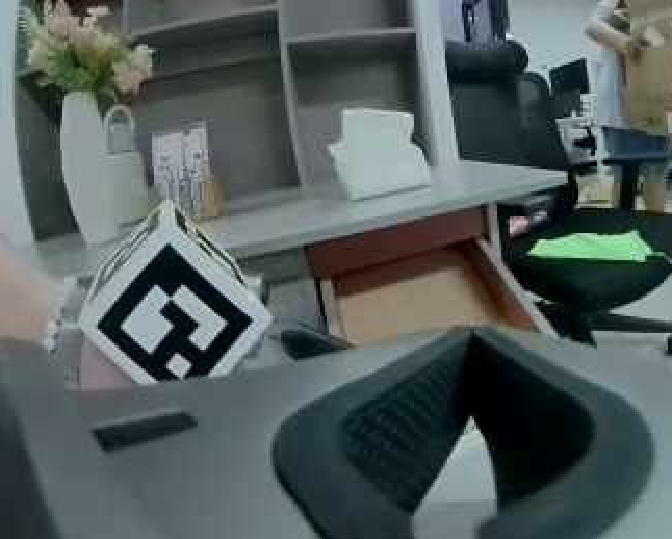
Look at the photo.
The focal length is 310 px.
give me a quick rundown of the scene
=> An office desk with shelving behind it holds a white vase of flowers and a white tissue pack, and a drawer below is open. A cube with black and white markers is near the desk on the left, and a black office chair with a bright green cloth on its seat is on the right. Someone holding a cardboard-coloured item stands in the background, and dark gripper parts fill the bottom of the view.
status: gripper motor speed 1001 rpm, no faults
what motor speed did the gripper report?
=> 1001 rpm
Camera distance of the green cloth at (600, 242)?
=> I'd say 22.7 inches.
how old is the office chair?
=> Can't tell from the photo.
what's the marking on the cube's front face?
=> A black and white square fiducial-style marker.
